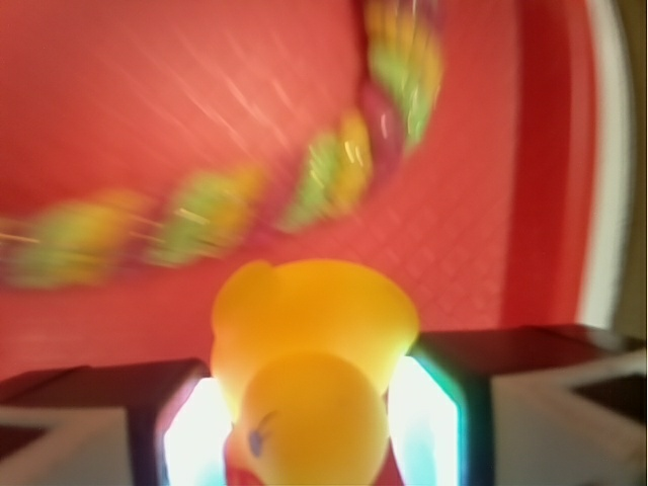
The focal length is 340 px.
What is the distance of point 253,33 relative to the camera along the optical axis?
8.3cm

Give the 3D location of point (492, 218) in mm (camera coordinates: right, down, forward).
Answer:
(60, -10, 106)

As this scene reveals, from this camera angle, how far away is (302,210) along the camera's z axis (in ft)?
0.28

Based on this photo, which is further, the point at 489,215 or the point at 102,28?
the point at 489,215

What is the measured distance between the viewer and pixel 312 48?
0.282 ft

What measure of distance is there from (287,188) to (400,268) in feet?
0.15

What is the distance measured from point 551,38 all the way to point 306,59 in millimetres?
72

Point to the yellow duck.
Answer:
(315,354)

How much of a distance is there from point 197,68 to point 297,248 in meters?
0.05

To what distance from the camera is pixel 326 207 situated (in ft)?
0.28

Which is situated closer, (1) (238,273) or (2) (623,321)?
(1) (238,273)

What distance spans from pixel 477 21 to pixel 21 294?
0.500 ft

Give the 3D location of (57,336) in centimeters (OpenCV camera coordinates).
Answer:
(-7.3, 2.6, 9.2)

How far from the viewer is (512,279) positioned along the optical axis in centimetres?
10.9

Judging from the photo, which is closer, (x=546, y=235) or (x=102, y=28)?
(x=102, y=28)

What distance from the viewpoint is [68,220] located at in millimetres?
78

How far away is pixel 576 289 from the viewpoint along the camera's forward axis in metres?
0.10

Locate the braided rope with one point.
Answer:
(244, 203)

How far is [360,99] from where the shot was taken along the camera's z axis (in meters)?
0.09
